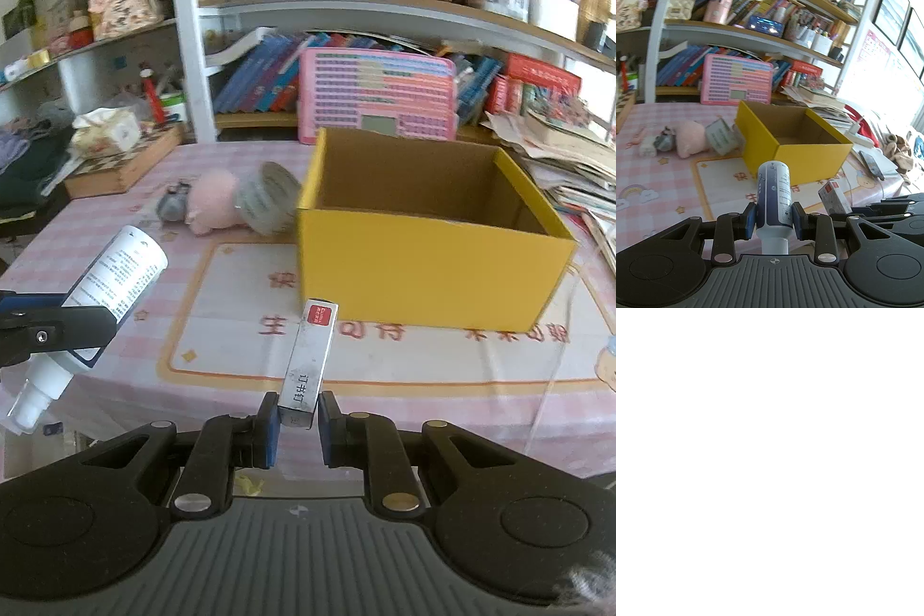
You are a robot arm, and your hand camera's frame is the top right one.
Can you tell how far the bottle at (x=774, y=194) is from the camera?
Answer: About 13.9 centimetres.
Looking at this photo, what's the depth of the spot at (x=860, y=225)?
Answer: About 8.0 centimetres from the camera.
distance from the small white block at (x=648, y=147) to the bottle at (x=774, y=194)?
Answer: Around 34.5 centimetres, point to point.
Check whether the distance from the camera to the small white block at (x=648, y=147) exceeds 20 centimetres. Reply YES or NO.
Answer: YES.
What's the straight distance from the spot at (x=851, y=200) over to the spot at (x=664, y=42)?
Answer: The distance is about 103.1 centimetres.
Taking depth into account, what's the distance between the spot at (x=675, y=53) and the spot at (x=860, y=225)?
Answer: My estimate is 75.3 centimetres.
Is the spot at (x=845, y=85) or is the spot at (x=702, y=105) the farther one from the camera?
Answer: It would be the spot at (x=845, y=85).
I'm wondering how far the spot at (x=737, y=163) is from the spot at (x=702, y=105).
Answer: I get 36.8 centimetres.
